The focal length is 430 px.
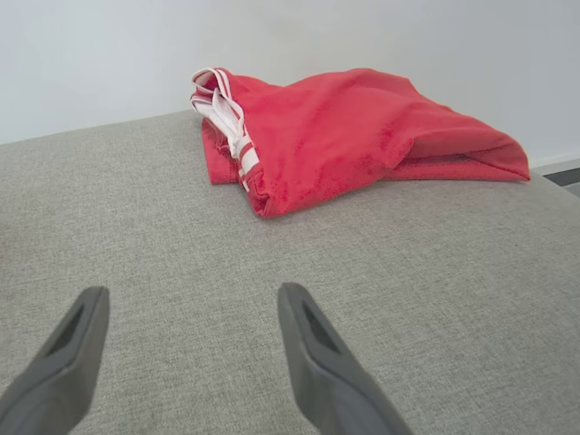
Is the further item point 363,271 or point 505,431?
point 363,271

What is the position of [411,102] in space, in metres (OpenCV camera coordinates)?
(0.083, -0.080, 0.338)

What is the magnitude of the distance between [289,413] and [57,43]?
0.536m

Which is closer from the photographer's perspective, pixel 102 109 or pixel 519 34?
pixel 102 109

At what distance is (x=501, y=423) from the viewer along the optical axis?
16.4 centimetres

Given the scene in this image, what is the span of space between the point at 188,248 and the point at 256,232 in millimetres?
40

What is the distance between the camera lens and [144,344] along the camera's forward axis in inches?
6.91

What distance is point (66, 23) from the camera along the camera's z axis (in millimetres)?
505

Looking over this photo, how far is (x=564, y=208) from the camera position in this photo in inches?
11.76

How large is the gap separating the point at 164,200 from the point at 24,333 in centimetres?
12.4

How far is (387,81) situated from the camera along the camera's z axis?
15.51 inches

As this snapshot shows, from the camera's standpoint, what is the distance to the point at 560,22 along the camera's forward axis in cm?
79.8

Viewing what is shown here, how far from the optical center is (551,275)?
0.776 ft

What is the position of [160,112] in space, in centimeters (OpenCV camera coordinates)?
(-18.0, -14.5, 59.3)

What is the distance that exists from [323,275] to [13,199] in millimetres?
217

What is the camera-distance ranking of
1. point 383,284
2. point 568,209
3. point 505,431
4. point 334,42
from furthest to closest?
point 334,42
point 568,209
point 383,284
point 505,431

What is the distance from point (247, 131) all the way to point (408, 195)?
0.368 ft

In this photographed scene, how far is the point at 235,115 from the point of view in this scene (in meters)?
0.313

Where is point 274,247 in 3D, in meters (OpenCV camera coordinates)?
(-0.009, 0.017, 0.236)

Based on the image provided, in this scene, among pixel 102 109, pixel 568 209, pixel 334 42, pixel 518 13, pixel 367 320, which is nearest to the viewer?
pixel 367 320

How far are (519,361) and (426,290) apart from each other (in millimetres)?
49

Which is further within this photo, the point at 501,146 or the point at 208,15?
the point at 208,15

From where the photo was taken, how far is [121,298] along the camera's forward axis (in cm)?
19.6
